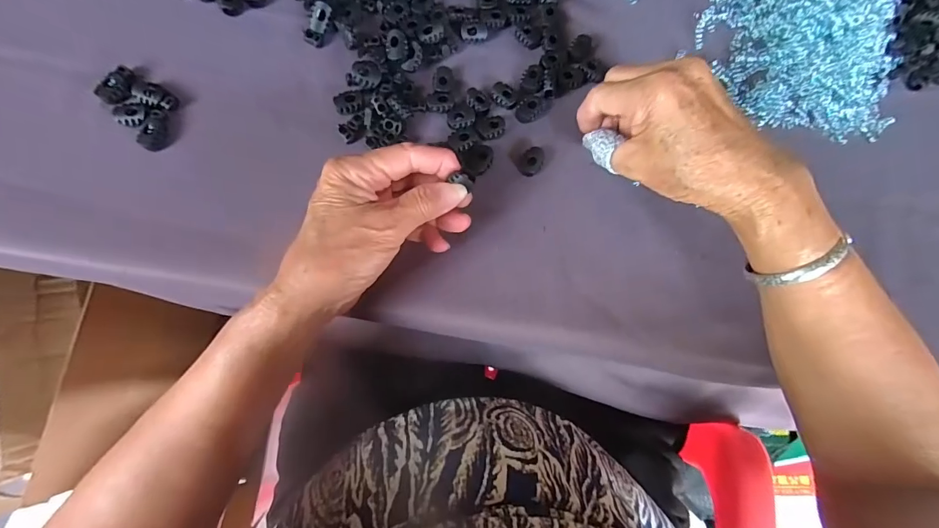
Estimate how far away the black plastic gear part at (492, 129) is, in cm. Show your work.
Edges: (474, 126), (505, 126)
True size ≈ 2.4 cm
Size in pixels = 505 - 474 = 31 px
Focal length ≈ 400 px
Depth = focal length · true size / size in pixels = 400 · 2.4 / 31 = 31.0 cm
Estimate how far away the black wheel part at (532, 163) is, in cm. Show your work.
Edges: (530, 147), (530, 176)
True size ≈ 2.3 cm
Size in pixels = 176 - 147 = 29 px
Depth = focal length · true size / size in pixels = 400 · 2.3 / 29 = 31.7 cm
